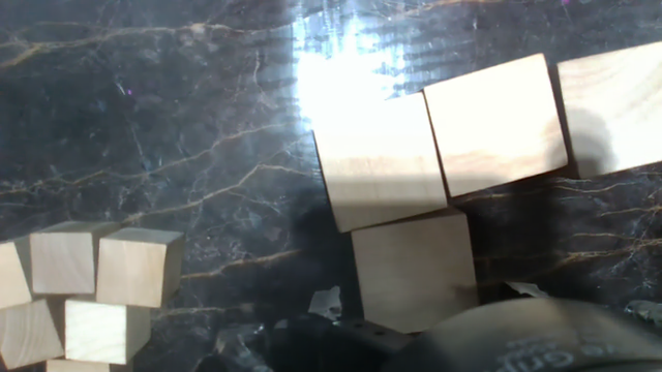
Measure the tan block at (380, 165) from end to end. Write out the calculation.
Physical span ~ 5.0 cm
Edges: (366, 103), (393, 220)
Apparent span = sqrt((393 - 366)**2 + (220 - 103)**2) = 120 px
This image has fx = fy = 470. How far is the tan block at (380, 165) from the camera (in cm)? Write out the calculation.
Distance = focal length * physical span / apparent span = 470 * 5.0 / 120 = 19.6 cm
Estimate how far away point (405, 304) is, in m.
0.200
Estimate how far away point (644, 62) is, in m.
0.191
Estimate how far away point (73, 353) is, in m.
0.219
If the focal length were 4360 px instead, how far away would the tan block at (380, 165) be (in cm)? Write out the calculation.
Distance = focal length * physical span / apparent span = 4360 * 5.0 / 120 = 181.7 cm
